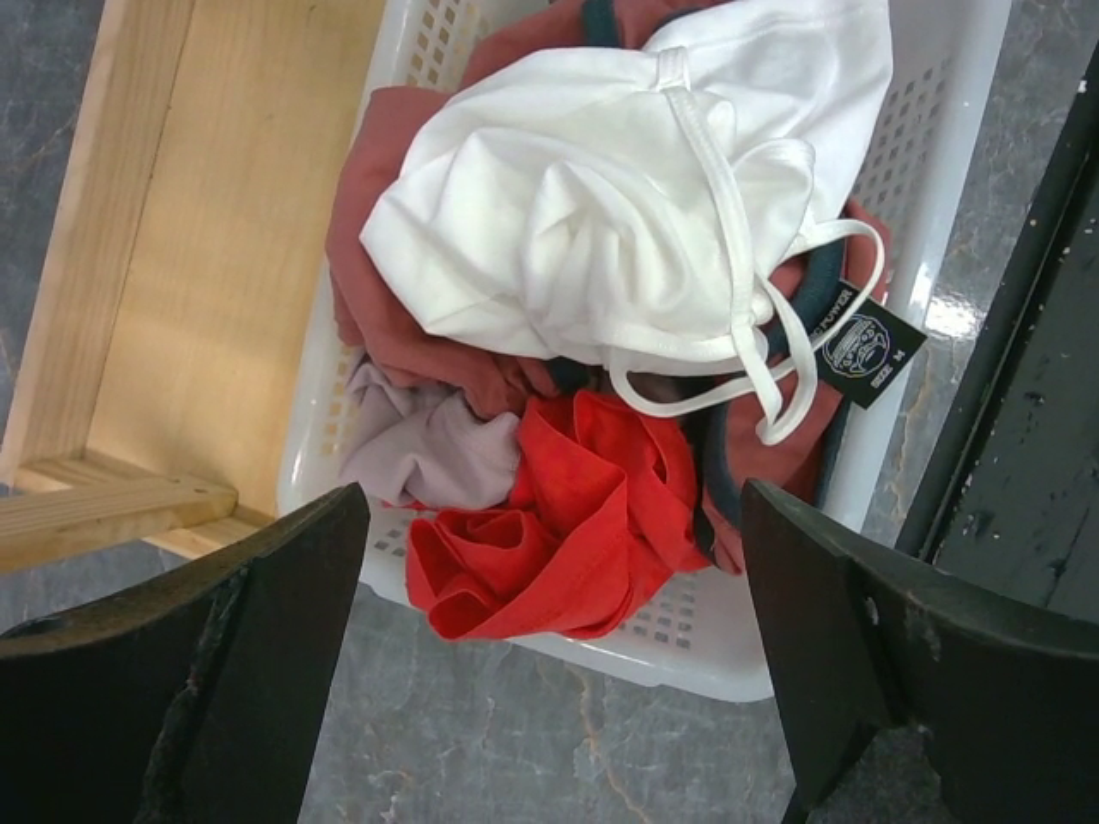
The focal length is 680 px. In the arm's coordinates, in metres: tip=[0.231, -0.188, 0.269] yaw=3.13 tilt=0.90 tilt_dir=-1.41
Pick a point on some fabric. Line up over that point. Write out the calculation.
Fabric: pixel (589, 536)
Going straight down, the gripper lands at: (629, 456)
Error right in the picture ≈ -0.015 m
Error up in the picture ≈ -0.033 m
Picture right, in the arm's axes = (cos(yaw), sin(yaw)) = (cos(3.13), sin(3.13)) = (-1.000, 0.012)
Picture up, in the arm's axes = (-sin(yaw), cos(yaw)) = (-0.012, -1.000)
Move = error right * picture right + error up * picture up = -0.015 * (-1.000, 0.012) + (-0.033) * (-0.012, -1.000) = (0.015, 0.033) m
New position = tip + move = (0.231, -0.188) + (0.015, 0.033) = (0.246, -0.155) m
Length of the move = sqrt(0.015^2 + 0.033^2) = 0.036 m
Lined up before moving (within 0.02 m)? 0.036 >= 0.02, so no
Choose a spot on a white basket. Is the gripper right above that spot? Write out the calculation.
White basket: pixel (692, 642)
Going straight down, the gripper lands at: (629, 456)
Error right in the picture ≈ 0.027 m
Error up in the picture ≈ -0.089 m
Picture right, in the arm's axes = (cos(yaw), sin(yaw)) = (cos(3.13), sin(3.13)) = (-1.000, 0.012)
Picture up, in the arm's axes = (-sin(yaw), cos(yaw)) = (-0.012, -1.000)
Move = error right * picture right + error up * picture up = 0.027 * (-1.000, 0.012) + (-0.089) * (-0.012, -1.000) = (-0.026, 0.089) m
New position = tip + move = (0.231, -0.188) + (-0.026, 0.089) = (0.205, -0.099) m
Length of the move = sqrt((-0.026)^2 + 0.089^2) = 0.093 m
Lined up (within 0.02 m)? 0.093 >= 0.02, so no
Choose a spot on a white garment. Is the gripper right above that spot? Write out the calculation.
White garment: pixel (601, 205)
Going straight down, the gripper lands at: (629, 456)
Error right in the picture ≈ 0.001 m
Error up in the picture ≈ 0.087 m
Picture right, in the arm's axes = (cos(yaw), sin(yaw)) = (cos(3.13), sin(3.13)) = (-1.000, 0.012)
Picture up, in the arm's axes = (-sin(yaw), cos(yaw)) = (-0.012, -1.000)
Move = error right * picture right + error up * picture up = 0.001 * (-1.000, 0.012) + 0.087 * (-0.012, -1.000) = (-0.002, -0.087) m
New position = tip + move = (0.231, -0.188) + (-0.002, -0.087) = (0.229, -0.275) m
Length of the move = sqrt((-0.002)^2 + (-0.087)^2) = 0.087 m
Lined up (within 0.02 m)? 0.087 >= 0.02, so no
